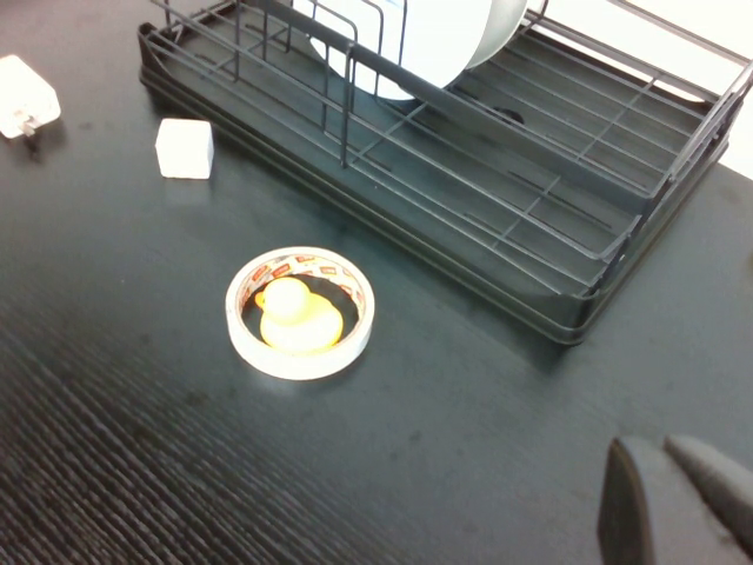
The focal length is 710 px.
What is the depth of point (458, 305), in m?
0.491
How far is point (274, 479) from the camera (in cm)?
39.9
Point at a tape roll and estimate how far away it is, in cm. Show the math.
Pixel: (314, 261)
Opposite edges: (226, 313), (373, 313)
Apparent size = 373 − 226 = 147 px
Actual size ≈ 9.2 cm
Distance from the camera = focal length × actual size ÷ apparent size = 710 × 9.2 ÷ 147 = 44.4 cm
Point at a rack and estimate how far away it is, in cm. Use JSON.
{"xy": [532, 177], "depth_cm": 56.9}
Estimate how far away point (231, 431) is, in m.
0.414
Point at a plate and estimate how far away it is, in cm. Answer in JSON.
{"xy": [442, 35], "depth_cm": 58.2}
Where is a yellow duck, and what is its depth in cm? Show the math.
Pixel: (301, 324)
Opposite edges: (275, 348), (315, 293)
Apparent size = √((315 − 275)² + (348 − 293)²) = 68 px
Actual size ≈ 4.3 cm
Distance from the camera = focal length × actual size ÷ apparent size = 710 × 4.3 ÷ 68 = 44.9 cm
